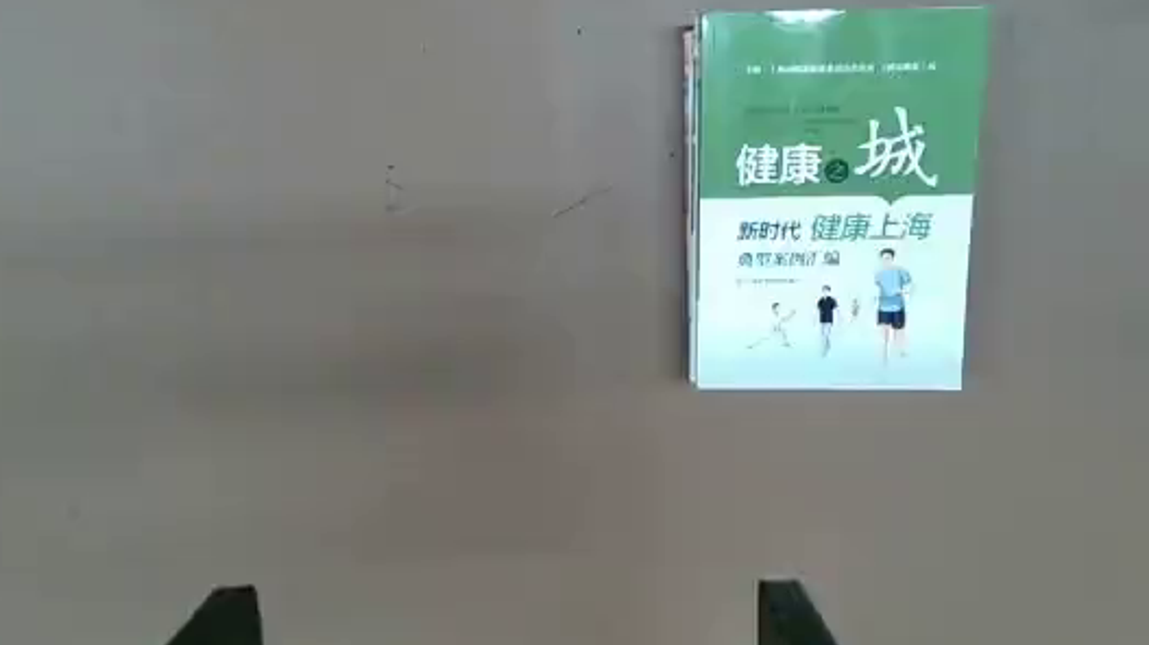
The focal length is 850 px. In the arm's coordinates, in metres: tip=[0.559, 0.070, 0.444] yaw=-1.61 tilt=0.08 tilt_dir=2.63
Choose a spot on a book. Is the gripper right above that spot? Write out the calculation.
Book: at (833, 118)
Going straight down, the gripper lands at: (577, 250)
Offset right in the image: about 0.160 m
Offset up in the image: about 0.087 m
Image right, in the arm's axes = (cos(yaw), sin(yaw)) = (cos(-1.61), sin(-1.61)) = (-0.039, -0.999)
Image up, in the arm's axes = (-sin(yaw), cos(yaw)) = (0.999, -0.039)
Move = offset right * image right + offset up * image up = 0.160 * (-0.039, -0.999) + 0.087 * (0.999, -0.039) = (0.081, -0.163) m
New position = tip + move = (0.559, 0.070) + (0.081, -0.163) = (0.640, -0.093) m
Distance to move = sqrt(0.081^2 + (-0.163)^2) = 0.182 m
Lined up (within 0.02 m)? 0.182 >= 0.02, so no
